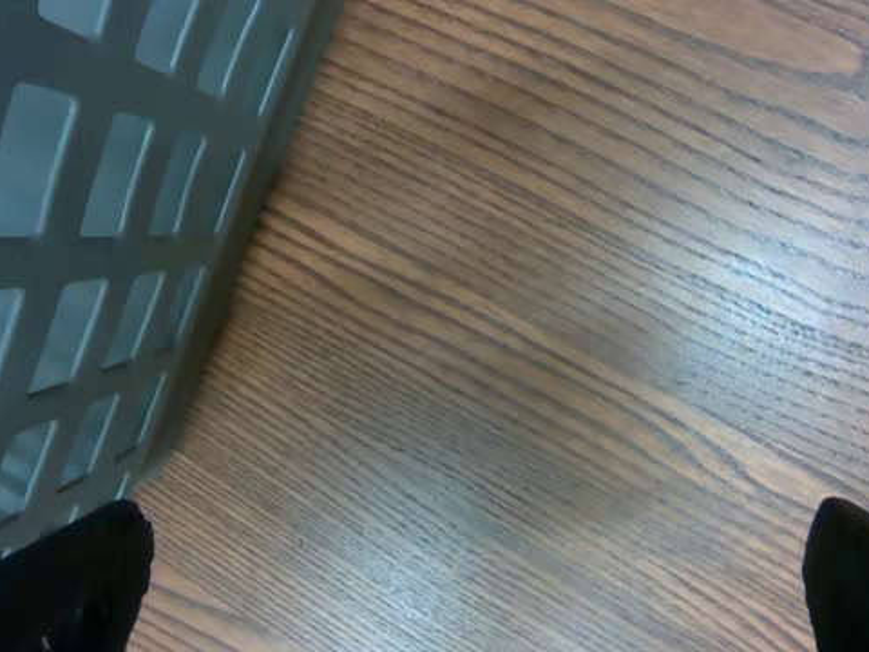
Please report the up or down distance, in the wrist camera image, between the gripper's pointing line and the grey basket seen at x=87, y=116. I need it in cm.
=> 5.8 centimeters up
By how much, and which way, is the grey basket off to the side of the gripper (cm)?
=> 7.8 centimeters left
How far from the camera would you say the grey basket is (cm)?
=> 12.2 centimeters
